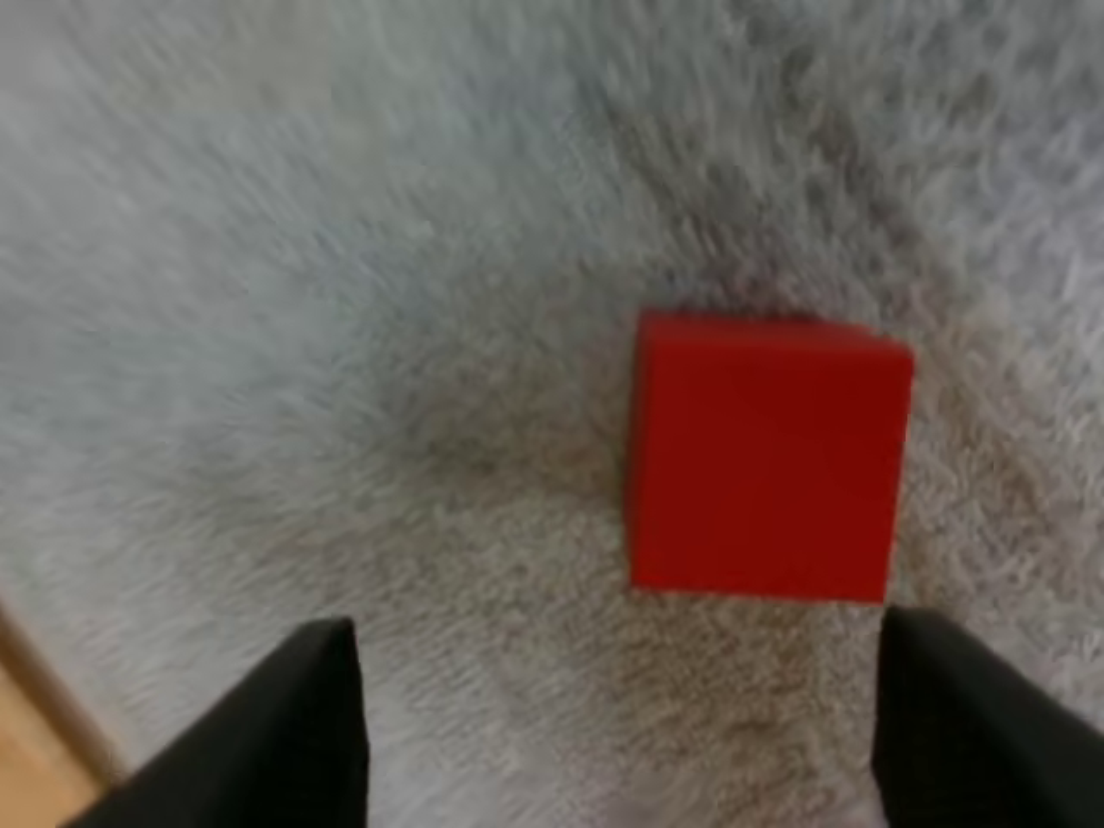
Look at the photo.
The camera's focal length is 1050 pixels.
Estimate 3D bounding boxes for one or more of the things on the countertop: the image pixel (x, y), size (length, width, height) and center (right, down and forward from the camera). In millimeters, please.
red cube: [766, 456], [39, 39, 35], [32, 4, 170] mm

